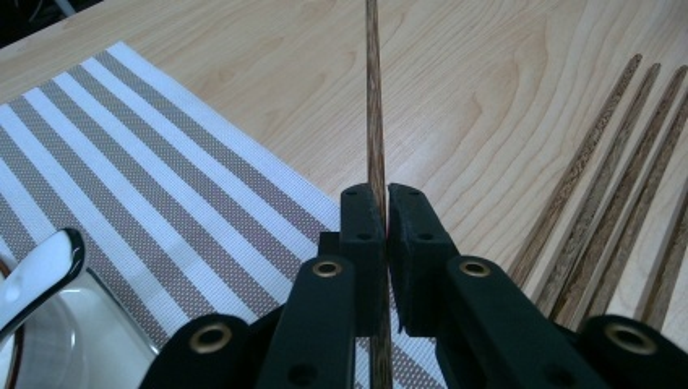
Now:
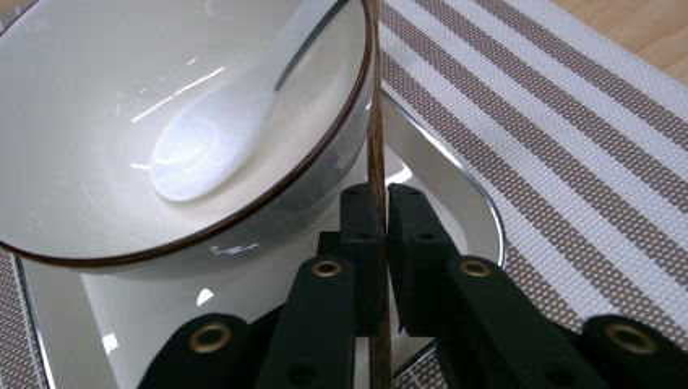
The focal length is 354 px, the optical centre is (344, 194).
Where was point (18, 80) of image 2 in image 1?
out of view
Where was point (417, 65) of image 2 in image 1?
[195, 265]
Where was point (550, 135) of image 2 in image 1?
hidden
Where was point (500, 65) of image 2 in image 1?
[269, 256]
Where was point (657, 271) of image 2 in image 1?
out of view
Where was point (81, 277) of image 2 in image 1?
out of view
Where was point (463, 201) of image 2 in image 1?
out of view
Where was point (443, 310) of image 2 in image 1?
on the gripper
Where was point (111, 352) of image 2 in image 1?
out of view
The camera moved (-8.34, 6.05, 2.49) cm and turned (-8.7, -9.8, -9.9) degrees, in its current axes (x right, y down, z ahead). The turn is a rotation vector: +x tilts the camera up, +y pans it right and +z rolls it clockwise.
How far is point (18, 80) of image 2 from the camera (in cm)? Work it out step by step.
In image 1: out of view, so can't triangulate
Depth ~ 10.7 cm
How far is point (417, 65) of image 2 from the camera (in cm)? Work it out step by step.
In image 1: (195, 265)
Lens distortion: small
Corrected for the turn = (195, 265) rotated by (8.7, 9.8, 9.9) degrees = (259, 188)
Disparity in x = 259 - 417 = -158 px
Pixels from centre = 259 - 344 = -85 px
Depth = (focal length * move right - pixels from centre * move ahead) / disparity = (354 * (-8.34) - (-85) * 2.49) / (-158) = (-2952.36 - (-211.65)) / (-158) = -2740.71 / (-158) = 17.3 cm
